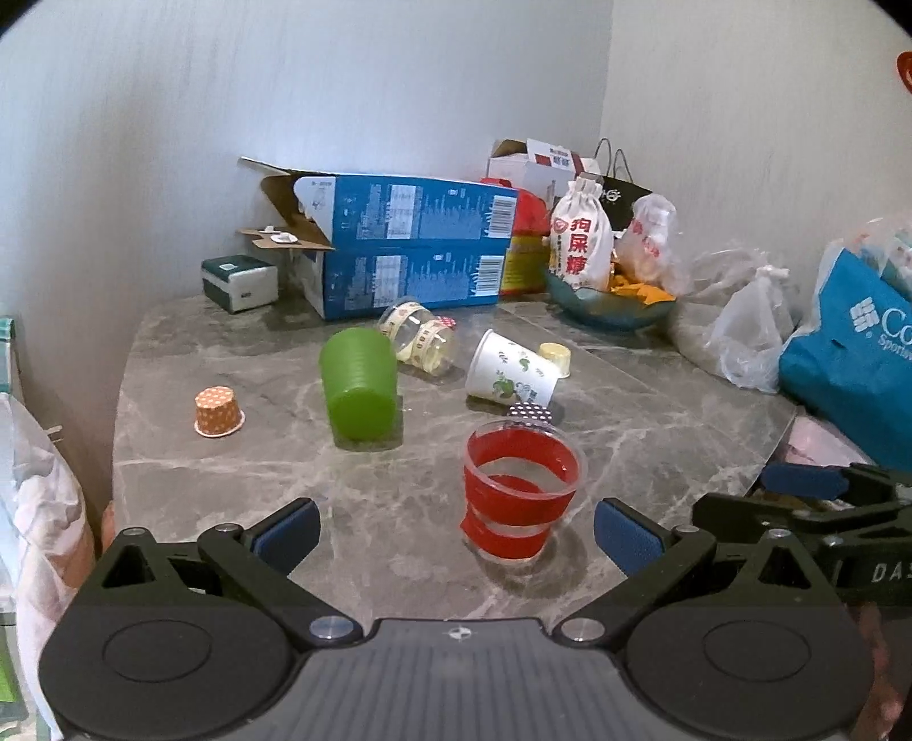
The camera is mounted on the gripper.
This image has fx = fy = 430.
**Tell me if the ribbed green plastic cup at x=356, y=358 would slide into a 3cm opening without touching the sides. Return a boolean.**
false

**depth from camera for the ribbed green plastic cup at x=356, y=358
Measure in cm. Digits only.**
34.5

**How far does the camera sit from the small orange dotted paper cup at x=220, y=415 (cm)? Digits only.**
32.5

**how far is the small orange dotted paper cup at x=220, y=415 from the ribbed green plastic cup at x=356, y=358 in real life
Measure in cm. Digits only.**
13.0

